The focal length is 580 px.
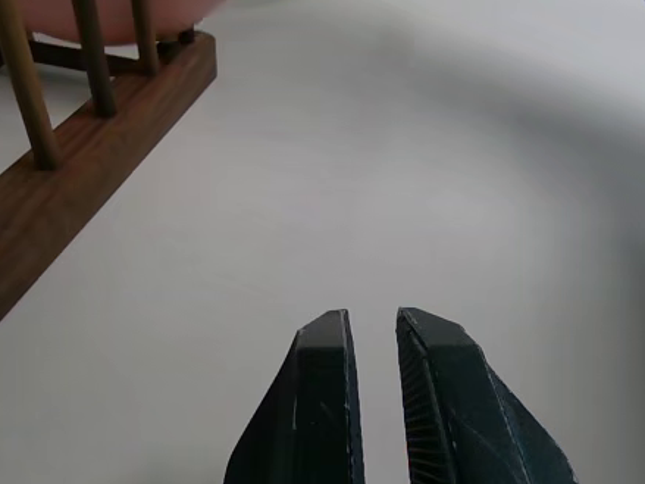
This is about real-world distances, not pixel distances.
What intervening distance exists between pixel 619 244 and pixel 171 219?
0.174 m

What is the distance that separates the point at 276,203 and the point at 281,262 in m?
0.034

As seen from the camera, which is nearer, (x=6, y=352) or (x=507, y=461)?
(x=507, y=461)

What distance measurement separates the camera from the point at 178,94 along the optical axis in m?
0.266

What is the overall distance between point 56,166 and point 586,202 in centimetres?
21.1

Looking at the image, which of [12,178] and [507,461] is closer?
[507,461]

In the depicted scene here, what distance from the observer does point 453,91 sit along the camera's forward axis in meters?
0.312

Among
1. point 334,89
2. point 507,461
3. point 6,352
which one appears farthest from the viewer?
point 334,89

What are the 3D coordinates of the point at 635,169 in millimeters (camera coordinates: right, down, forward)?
(146, -34, 272)

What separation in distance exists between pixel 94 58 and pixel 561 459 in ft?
0.693

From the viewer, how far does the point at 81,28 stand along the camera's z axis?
211mm

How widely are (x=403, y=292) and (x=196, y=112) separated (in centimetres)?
14.0

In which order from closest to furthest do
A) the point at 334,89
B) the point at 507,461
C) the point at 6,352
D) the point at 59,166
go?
the point at 507,461 < the point at 6,352 < the point at 59,166 < the point at 334,89

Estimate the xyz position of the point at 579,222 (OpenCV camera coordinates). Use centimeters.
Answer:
(10.5, -0.8, 23.7)

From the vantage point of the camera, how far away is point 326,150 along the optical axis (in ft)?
0.851

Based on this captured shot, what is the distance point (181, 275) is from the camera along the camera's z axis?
0.638 feet

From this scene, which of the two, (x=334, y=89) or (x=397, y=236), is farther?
(x=334, y=89)

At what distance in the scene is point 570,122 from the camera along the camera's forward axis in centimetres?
30.0

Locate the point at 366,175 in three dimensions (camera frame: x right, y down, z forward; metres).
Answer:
(0.018, -0.028, 0.247)

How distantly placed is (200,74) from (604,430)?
0.230 meters

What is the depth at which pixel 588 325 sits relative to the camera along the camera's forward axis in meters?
0.194

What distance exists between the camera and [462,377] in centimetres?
7.4

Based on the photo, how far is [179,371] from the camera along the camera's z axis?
16.5 centimetres
